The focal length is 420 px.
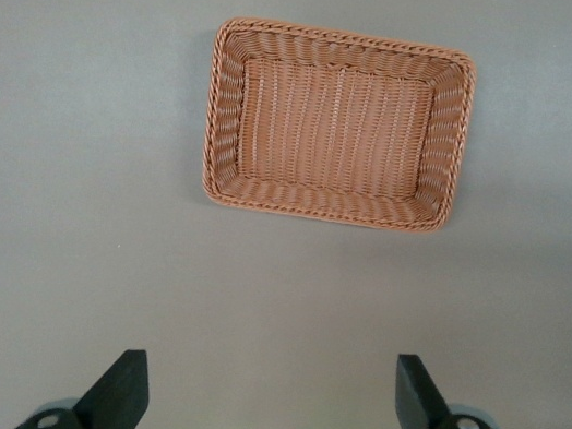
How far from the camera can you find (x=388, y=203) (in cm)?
62.9

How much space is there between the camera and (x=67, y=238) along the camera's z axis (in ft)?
2.191

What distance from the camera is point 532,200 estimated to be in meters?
0.639

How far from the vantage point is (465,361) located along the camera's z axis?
2.263 feet

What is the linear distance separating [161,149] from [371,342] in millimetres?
451

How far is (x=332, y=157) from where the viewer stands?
0.630 metres

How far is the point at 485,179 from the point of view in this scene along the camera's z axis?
2.083 feet

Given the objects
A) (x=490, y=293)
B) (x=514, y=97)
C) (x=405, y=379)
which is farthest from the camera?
(x=490, y=293)

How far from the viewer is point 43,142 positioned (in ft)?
2.102

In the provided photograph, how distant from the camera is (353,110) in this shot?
0.616 meters

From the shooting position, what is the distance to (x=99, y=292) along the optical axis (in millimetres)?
683

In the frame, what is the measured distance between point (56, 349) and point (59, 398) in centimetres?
9.1

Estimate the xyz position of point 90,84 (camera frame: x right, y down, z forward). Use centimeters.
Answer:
(-28.5, -18.9, 62.3)

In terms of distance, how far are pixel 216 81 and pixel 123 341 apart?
0.443 m

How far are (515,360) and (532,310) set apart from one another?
0.298 ft

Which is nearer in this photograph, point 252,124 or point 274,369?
point 252,124

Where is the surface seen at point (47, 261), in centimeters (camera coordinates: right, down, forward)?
(-37.6, 7.4, 67.5)

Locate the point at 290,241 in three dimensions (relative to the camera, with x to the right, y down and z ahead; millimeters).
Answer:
(8, 42, 660)

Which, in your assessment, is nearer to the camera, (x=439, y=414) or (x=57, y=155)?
(x=439, y=414)

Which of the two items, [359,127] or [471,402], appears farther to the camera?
[471,402]

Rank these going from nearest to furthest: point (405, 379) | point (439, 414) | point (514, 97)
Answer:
point (439, 414) → point (405, 379) → point (514, 97)

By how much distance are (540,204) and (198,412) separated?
0.653 metres

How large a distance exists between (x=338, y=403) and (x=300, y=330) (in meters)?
0.149
